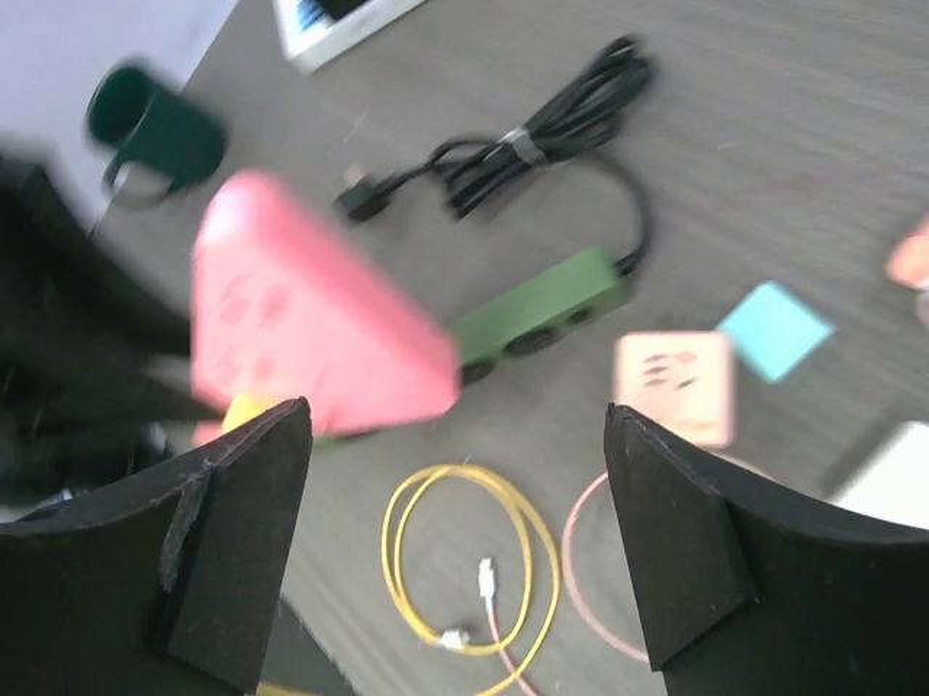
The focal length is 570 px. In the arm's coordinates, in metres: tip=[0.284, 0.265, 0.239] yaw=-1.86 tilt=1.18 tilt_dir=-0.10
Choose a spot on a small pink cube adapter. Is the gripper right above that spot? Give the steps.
Small pink cube adapter: at (669, 384)
Going straight down, the gripper lands at: (608, 465)
Gap right in the image ~ 0.044 m
Gap up in the image ~ 0.036 m
Image right, in the arm's axes = (cos(yaw), sin(yaw)) = (cos(-1.86), sin(-1.86)) = (-0.285, -0.958)
Image up, in the arm's axes = (-sin(yaw), cos(yaw)) = (0.958, -0.285)
Move = gap right * image right + gap up * image up = 0.044 * (-0.285, -0.958) + 0.036 * (0.958, -0.285) = (0.022, -0.052) m
Target = tip + move = (0.284, 0.265) + (0.022, -0.052) = (0.306, 0.213) m
Distance to move = sqrt(0.022**2 + (-0.052)**2) = 0.056 m
Lined up (within 0.02 m)? 0.056 >= 0.02, so no
